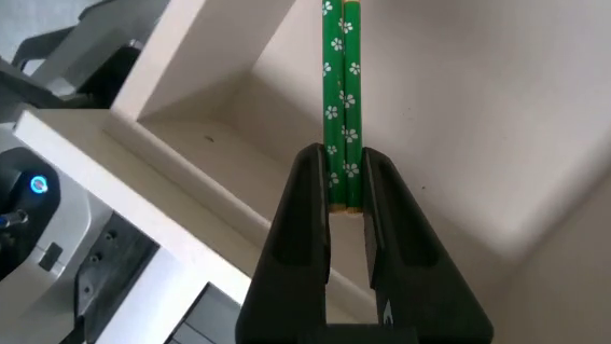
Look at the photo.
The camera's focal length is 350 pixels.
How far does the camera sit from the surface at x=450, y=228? Roughly 33.7 centimetres from the viewpoint.
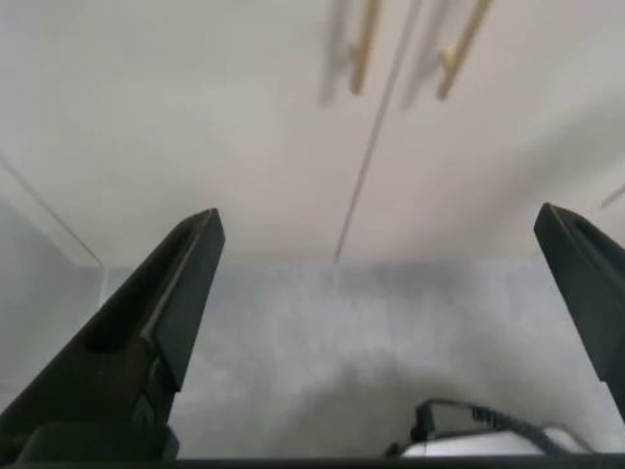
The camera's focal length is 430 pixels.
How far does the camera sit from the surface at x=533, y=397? Roughly 77.2 centimetres from the viewpoint.
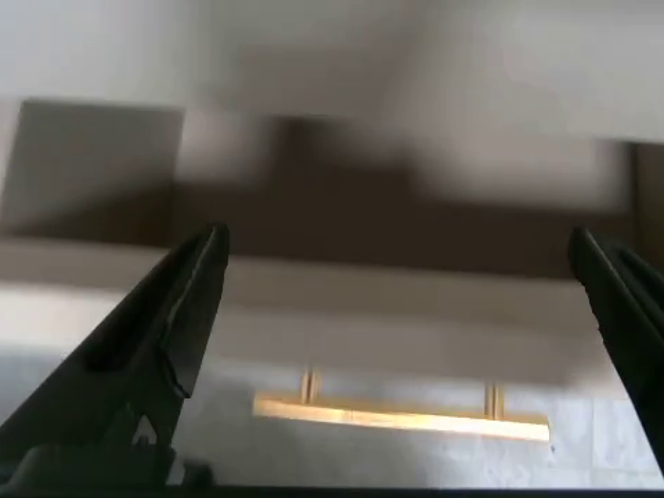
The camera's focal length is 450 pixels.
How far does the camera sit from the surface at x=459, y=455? Roughly 59.8 centimetres from the viewpoint.
